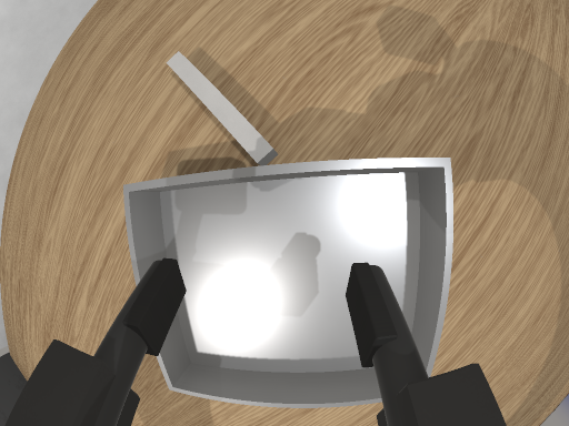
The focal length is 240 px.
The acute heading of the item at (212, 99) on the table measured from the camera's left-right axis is 49°.
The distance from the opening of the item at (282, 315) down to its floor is 3.8 centimeters.
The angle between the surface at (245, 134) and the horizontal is 0°.
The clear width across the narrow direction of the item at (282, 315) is 16.0 centimeters.
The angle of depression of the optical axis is 82°.
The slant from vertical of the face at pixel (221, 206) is 90°.
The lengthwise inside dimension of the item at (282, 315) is 19.7 centimeters.
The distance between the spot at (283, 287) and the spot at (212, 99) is 14.3 centimeters.
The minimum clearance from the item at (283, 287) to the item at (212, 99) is 0.5 centimeters.
